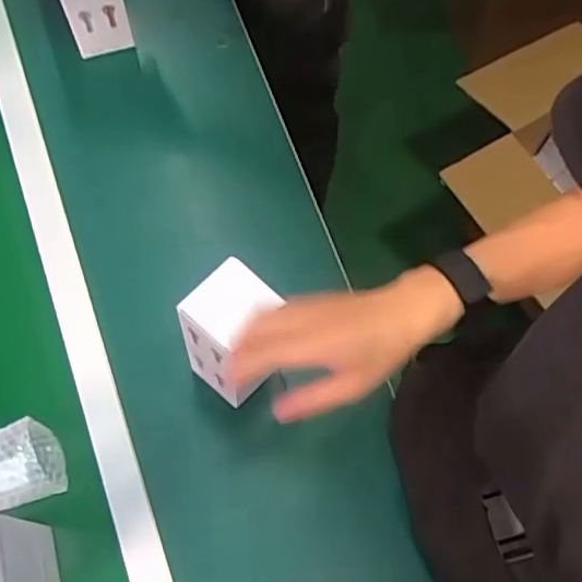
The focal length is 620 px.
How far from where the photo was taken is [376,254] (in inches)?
78.43

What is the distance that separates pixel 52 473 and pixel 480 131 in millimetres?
1571

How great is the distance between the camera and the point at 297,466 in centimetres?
75.1

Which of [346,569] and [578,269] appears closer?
[578,269]

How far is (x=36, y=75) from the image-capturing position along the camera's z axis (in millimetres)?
877

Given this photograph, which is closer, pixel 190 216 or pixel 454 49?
pixel 190 216

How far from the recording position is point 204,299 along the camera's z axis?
1.800 ft

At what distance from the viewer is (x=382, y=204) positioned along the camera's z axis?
193.5cm

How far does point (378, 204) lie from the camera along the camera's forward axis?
6.344 feet

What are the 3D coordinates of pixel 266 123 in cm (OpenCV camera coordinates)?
(-3.5, -24.6, 100.2)

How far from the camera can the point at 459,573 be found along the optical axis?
513mm

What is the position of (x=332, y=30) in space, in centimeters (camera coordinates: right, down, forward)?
(6.5, -38.5, 101.6)

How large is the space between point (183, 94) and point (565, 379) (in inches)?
28.91

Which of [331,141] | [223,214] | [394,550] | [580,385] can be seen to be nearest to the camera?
[580,385]

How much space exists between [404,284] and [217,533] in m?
0.441

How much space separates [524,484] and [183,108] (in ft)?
2.447

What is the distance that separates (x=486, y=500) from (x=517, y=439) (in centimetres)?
9.4

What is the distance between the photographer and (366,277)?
200.6cm

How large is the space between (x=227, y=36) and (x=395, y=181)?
108.8cm

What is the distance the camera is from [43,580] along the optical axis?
581mm

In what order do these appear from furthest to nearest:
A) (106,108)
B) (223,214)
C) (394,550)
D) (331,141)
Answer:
(331,141) > (223,214) > (106,108) > (394,550)

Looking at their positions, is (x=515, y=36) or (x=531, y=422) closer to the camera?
(x=531, y=422)

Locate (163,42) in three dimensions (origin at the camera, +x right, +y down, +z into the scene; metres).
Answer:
(-0.163, -0.310, 0.861)
